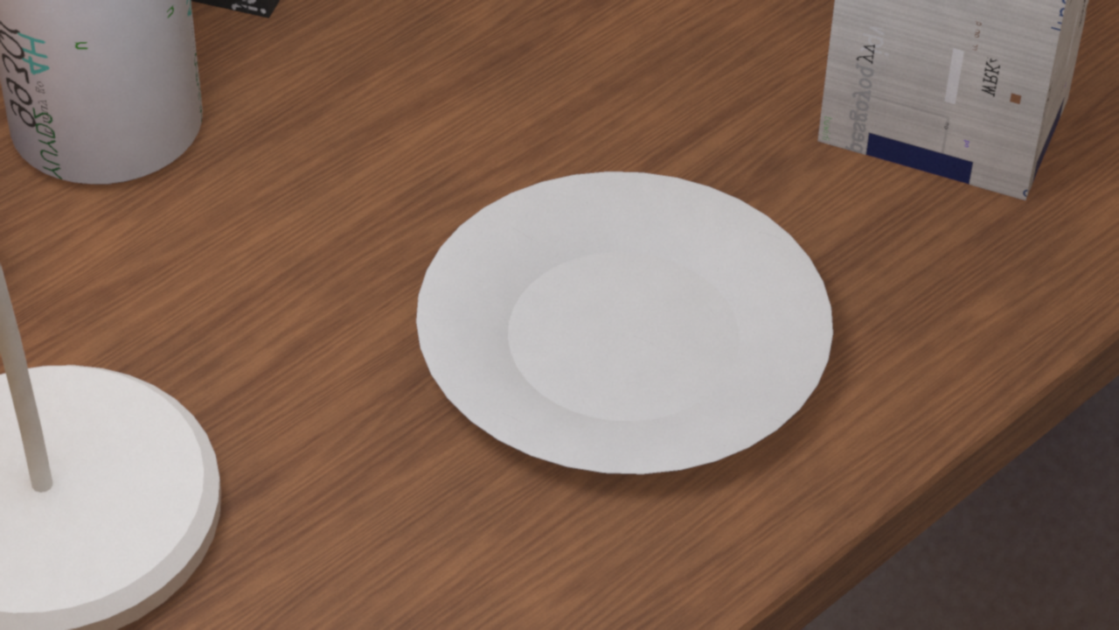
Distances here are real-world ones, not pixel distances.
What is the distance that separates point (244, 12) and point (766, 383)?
0.992ft

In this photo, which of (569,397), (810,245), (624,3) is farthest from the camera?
(624,3)

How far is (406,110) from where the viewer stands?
1.07 metres

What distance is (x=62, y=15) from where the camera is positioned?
3.170ft

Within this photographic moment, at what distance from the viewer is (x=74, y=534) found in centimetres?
89.2

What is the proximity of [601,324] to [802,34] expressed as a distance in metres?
0.20

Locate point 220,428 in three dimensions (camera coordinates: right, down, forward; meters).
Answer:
(-0.123, 0.041, 0.950)

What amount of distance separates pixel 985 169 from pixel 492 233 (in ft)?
0.65

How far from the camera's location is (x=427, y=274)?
985 mm

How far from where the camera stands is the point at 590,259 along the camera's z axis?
1.01 m

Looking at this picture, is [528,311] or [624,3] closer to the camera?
[528,311]

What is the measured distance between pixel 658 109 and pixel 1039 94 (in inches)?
6.33

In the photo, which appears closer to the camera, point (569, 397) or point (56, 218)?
point (569, 397)

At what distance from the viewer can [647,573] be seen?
0.91 m

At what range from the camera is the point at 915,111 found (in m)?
1.03

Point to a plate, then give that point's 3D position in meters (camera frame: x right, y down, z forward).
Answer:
[624, 322], at (0.025, 0.003, 0.984)

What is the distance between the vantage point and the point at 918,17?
997 millimetres

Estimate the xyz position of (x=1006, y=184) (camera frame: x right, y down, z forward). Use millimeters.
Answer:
(178, -52, 1037)
